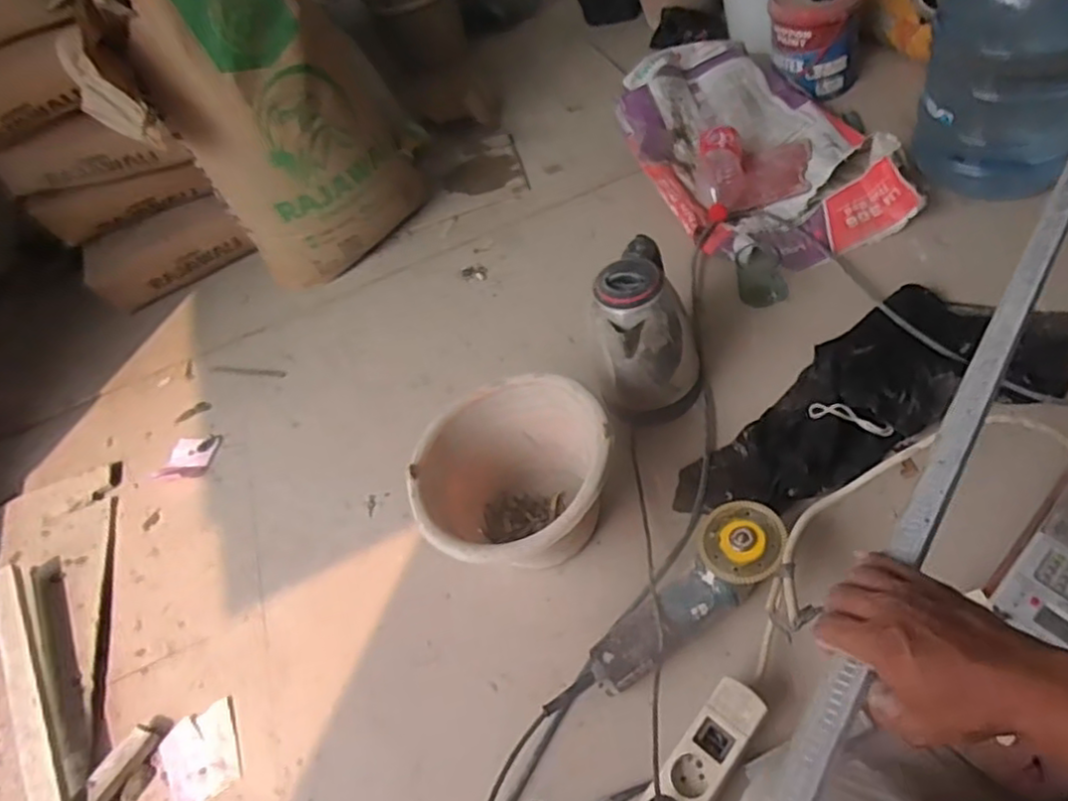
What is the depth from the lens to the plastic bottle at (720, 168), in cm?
124.8
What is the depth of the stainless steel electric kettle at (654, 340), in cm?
96.4
